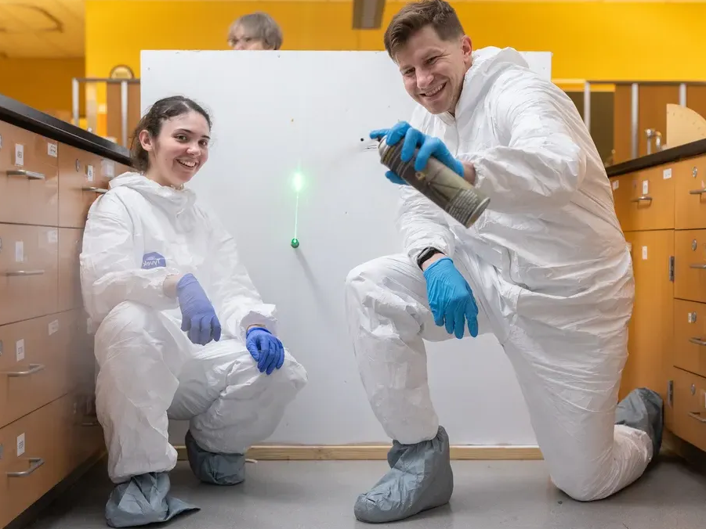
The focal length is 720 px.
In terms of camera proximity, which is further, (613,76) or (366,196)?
(613,76)

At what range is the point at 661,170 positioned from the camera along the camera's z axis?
202 cm

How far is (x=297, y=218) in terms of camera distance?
6.69 ft

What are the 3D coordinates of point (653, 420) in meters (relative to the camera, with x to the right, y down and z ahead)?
(0.82, 0.43, 1.96)

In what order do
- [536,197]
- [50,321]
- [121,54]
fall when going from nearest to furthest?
[536,197]
[50,321]
[121,54]

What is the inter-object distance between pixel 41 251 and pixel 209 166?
656 mm

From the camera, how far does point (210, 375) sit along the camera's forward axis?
1.73 meters

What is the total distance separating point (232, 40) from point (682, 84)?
1704 millimetres

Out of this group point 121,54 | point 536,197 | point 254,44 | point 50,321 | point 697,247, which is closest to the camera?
point 536,197

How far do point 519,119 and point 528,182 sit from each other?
0.23 m

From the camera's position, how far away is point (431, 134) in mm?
1764

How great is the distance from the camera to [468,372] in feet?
6.71

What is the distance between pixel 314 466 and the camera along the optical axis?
6.46 feet

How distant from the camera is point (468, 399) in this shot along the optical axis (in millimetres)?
2048

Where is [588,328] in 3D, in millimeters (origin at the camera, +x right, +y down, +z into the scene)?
(510, 139, 1551)

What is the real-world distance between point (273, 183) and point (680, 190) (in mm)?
1111

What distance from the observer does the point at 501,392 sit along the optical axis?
205 cm

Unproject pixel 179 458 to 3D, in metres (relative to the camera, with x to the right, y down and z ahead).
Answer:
(-0.50, 0.56, 2.05)

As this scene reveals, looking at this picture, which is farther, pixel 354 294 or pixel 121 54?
pixel 121 54

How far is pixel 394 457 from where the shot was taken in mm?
1616

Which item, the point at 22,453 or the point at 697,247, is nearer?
the point at 22,453

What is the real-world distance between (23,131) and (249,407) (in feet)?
2.58

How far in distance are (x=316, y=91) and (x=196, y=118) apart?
1.25 ft
